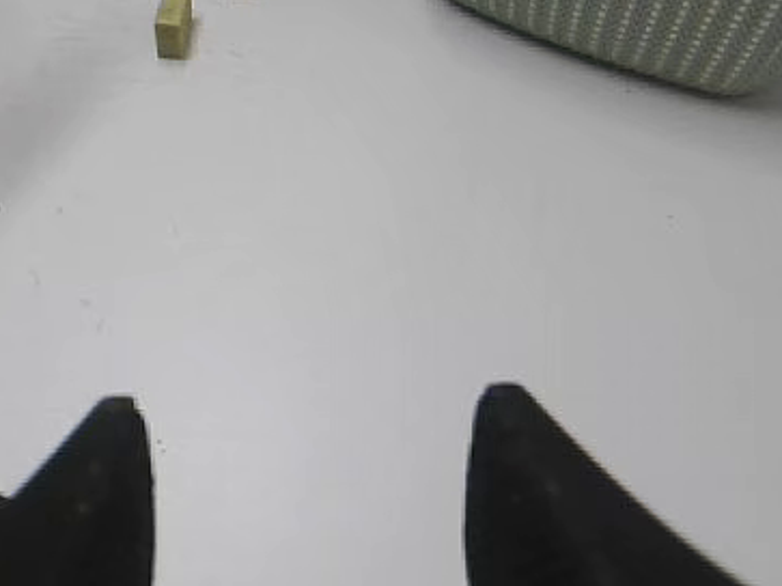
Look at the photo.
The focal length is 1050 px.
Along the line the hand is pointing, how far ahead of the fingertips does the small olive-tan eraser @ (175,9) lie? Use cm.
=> About 38.4 cm, forward only.
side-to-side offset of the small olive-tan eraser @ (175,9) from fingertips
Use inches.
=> Best guess: 2.2 in to the left.
